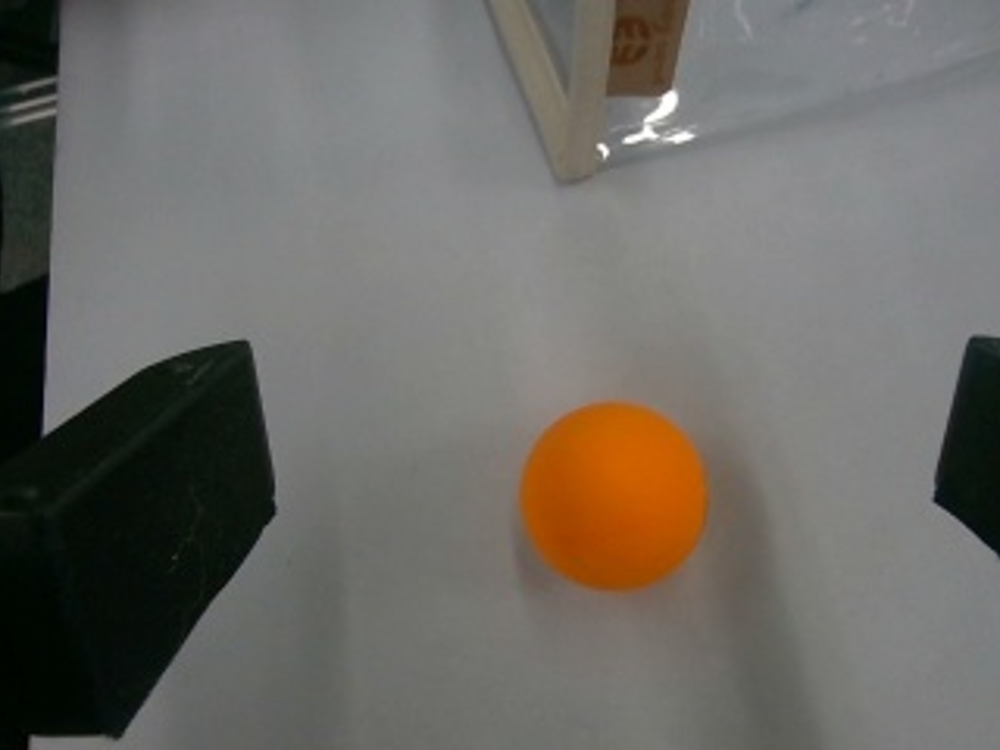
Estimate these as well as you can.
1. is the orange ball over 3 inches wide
No
